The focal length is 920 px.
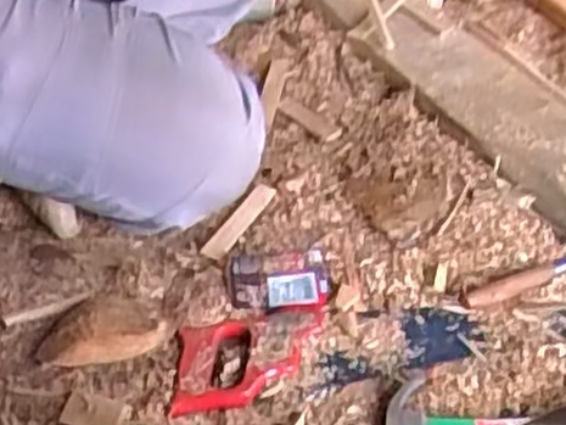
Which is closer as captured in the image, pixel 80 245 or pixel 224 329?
pixel 224 329

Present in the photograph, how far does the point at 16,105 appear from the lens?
0.81m

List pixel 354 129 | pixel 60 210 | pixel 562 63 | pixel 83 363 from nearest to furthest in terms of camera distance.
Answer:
pixel 83 363 → pixel 60 210 → pixel 354 129 → pixel 562 63

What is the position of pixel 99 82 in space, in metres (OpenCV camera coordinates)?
(-0.161, -0.114, 0.811)

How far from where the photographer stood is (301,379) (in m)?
0.78

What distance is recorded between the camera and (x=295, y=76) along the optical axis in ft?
3.58

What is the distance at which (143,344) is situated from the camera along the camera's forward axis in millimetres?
794

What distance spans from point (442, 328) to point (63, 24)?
1.495ft

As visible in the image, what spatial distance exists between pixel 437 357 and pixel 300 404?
5.01 inches

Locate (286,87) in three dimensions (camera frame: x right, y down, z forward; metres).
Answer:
(0.004, -0.147, 1.086)

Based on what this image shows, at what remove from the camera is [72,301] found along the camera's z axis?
2.801 ft

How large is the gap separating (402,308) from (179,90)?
0.912 feet

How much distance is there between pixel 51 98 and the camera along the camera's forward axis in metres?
0.80

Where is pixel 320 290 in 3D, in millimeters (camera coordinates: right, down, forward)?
(35, 72, 848)

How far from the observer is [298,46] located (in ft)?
3.68

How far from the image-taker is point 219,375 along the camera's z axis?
782mm

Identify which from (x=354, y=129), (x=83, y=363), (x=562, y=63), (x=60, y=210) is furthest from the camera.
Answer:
(x=562, y=63)

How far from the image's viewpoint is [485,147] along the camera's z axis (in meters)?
0.94

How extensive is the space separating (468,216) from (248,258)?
216 mm

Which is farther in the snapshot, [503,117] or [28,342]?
[503,117]

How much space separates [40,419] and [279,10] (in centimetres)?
63.1

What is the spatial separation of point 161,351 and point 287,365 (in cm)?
11.1

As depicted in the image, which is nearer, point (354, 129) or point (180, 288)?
point (180, 288)
